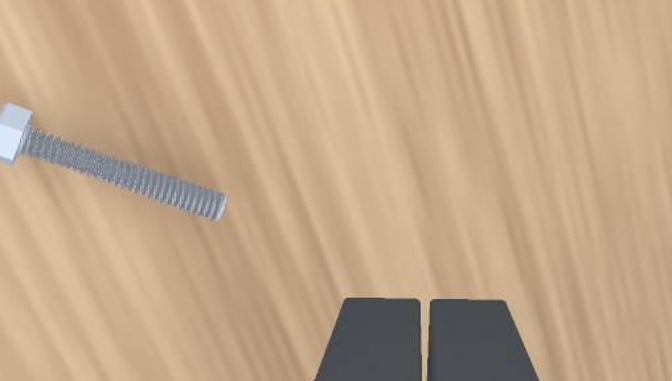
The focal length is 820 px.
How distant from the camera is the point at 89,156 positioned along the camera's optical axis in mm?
101

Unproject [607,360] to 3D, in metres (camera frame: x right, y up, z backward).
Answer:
(0.044, -0.028, -0.130)

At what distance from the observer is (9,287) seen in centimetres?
10.9

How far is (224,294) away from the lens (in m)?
0.114

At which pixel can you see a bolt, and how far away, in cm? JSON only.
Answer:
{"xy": [159, 185], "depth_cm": 10.4}

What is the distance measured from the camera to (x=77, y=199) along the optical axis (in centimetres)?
10.7

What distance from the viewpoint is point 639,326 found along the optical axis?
0.129 meters

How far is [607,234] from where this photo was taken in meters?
0.123

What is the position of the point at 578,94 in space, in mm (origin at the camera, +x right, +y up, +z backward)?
(35, 14, -115)

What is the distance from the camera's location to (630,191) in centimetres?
12.1

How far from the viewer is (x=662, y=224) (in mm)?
124
